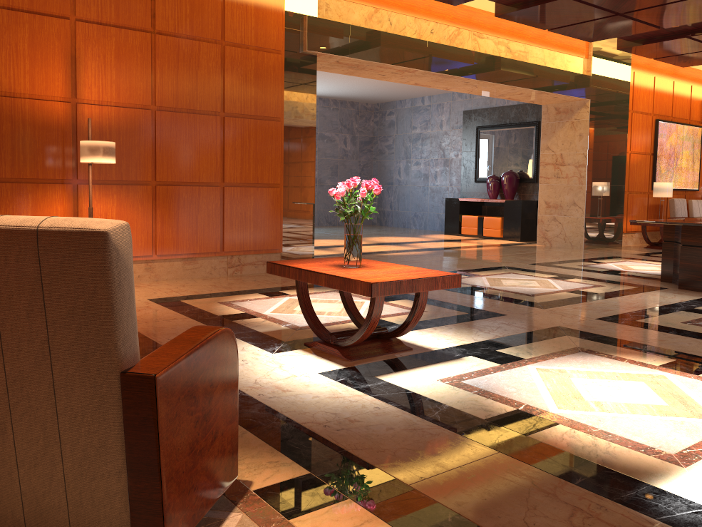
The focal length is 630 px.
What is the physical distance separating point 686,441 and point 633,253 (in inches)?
360

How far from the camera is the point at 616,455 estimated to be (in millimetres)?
2586

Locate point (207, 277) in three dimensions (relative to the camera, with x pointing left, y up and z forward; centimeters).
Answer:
(166, -15, 731)

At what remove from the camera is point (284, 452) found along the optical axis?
255cm

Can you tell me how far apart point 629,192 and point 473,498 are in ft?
38.8

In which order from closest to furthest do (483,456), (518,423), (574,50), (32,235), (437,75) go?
1. (32,235)
2. (483,456)
3. (518,423)
4. (437,75)
5. (574,50)

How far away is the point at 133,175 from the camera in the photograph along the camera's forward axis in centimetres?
661

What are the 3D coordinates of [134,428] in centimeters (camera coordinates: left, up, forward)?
(57, -43, 167)

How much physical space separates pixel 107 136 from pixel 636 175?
10366 millimetres

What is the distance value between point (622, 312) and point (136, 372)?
4959 millimetres

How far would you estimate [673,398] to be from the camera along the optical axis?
3.30 meters

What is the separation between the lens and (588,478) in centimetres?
238

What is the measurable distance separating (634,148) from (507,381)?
1061 centimetres

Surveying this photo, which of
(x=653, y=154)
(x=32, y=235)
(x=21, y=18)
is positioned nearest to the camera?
(x=32, y=235)

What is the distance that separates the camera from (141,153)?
261 inches

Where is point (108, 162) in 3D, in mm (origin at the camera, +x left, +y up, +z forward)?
(2177, 903, 5632)

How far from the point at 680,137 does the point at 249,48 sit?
10.4 meters

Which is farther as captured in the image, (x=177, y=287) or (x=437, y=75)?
(x=437, y=75)

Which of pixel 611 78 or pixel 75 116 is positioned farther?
pixel 611 78

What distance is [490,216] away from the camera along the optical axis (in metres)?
14.3

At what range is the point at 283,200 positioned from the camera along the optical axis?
779cm

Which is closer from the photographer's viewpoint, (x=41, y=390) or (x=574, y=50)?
(x=41, y=390)

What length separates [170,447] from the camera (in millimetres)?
1720
